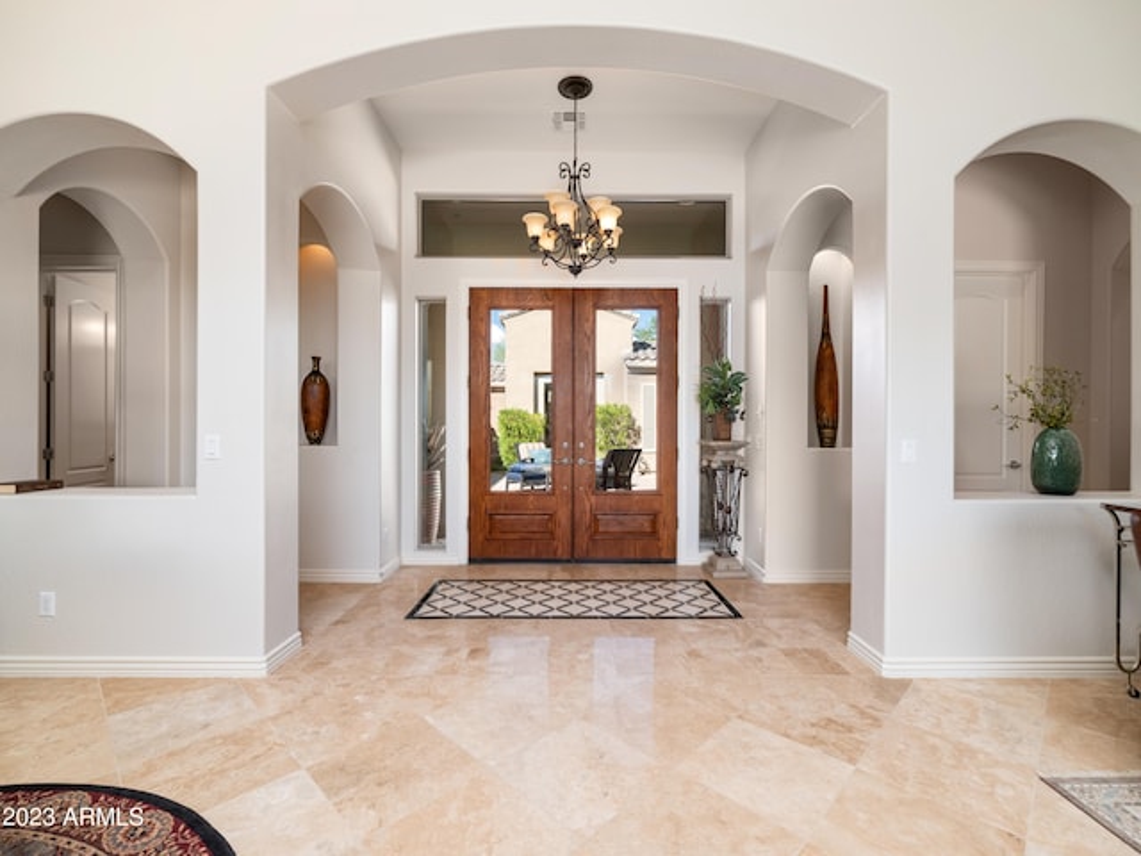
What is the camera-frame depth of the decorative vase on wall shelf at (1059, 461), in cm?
320.3
